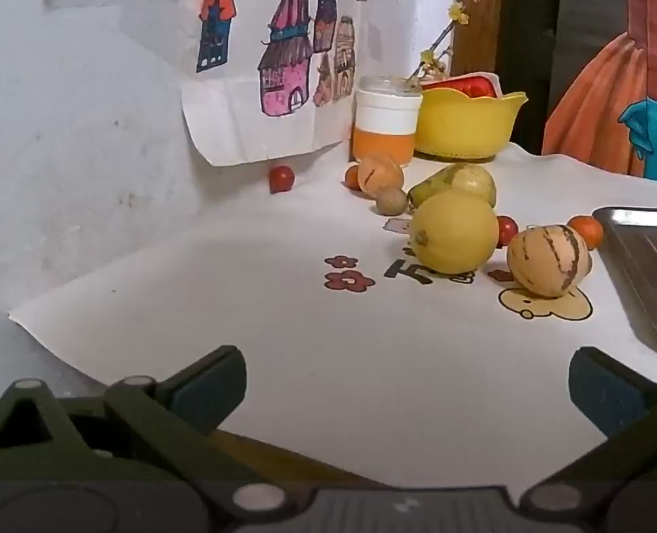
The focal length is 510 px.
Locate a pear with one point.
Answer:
[454,186]

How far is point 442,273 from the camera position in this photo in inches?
12.69

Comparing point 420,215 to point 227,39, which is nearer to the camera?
point 420,215

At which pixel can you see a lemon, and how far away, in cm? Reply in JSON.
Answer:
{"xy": [452, 231], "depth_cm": 30.3}

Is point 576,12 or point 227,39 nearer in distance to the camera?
point 227,39

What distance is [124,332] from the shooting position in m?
0.24

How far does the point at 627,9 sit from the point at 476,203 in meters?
0.85

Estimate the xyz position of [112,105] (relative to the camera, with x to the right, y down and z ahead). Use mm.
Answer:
(-136, -95, 281)

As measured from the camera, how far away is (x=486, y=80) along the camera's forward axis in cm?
62.6

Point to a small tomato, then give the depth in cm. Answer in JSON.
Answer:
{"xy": [281, 179], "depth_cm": 46.9}

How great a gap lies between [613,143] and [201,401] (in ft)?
3.47

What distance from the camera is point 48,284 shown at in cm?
26.1

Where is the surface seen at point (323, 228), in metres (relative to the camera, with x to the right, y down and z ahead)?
(-0.004, -0.030, 0.399)

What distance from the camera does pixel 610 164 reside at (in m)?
0.94

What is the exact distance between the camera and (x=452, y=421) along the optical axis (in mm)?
193

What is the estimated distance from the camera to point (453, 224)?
304 mm

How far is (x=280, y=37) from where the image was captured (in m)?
0.41

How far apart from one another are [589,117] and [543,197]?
533 mm

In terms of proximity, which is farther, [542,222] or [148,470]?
[542,222]

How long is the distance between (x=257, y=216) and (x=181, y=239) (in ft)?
0.26

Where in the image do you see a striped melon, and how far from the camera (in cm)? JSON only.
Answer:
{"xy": [550, 262], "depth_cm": 27.7}

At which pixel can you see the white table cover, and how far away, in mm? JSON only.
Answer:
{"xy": [281, 356], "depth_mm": 232}
